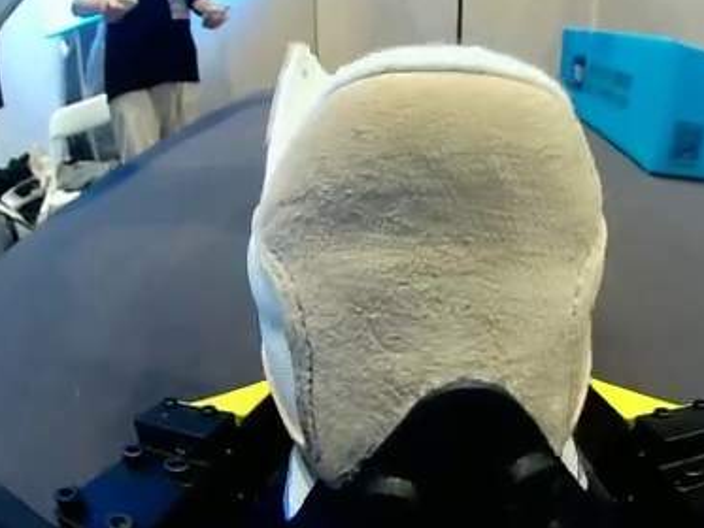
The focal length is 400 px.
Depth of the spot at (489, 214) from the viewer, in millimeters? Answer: 62
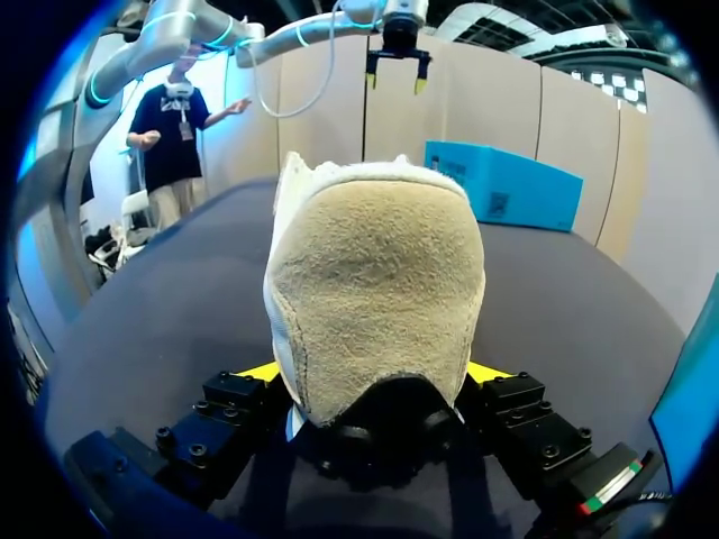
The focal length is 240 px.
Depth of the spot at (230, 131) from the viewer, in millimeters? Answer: 1447
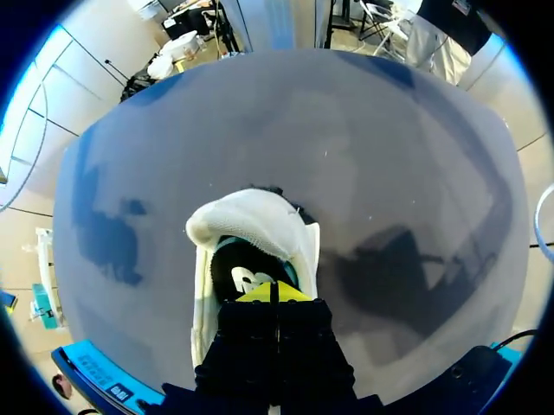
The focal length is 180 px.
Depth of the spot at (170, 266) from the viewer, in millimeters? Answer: 192
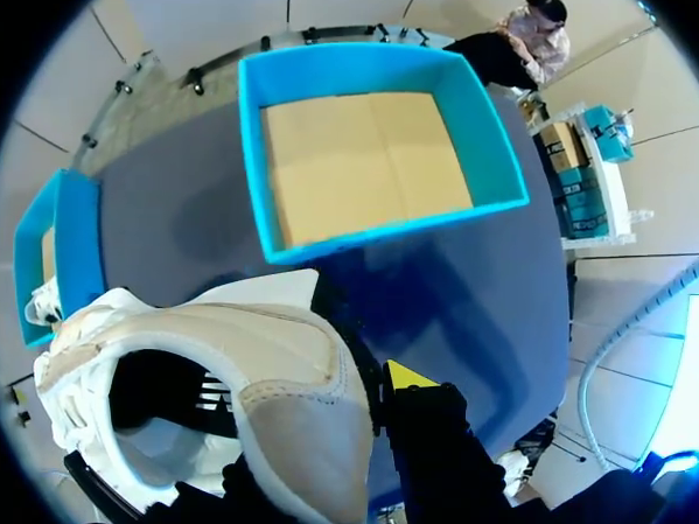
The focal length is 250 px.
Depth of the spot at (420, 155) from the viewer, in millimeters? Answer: 412
